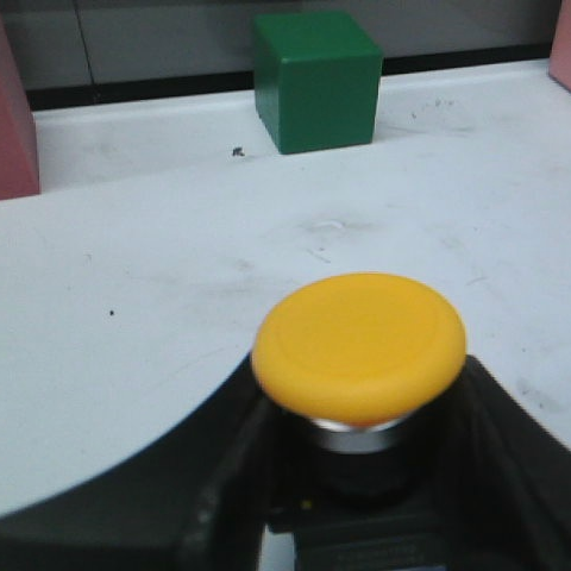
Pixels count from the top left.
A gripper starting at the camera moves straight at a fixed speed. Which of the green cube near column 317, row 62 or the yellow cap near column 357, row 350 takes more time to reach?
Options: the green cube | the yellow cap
the green cube
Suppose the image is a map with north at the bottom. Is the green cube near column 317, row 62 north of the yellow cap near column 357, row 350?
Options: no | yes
no
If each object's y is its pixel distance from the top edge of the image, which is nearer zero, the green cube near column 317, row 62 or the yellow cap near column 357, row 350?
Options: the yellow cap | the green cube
the green cube
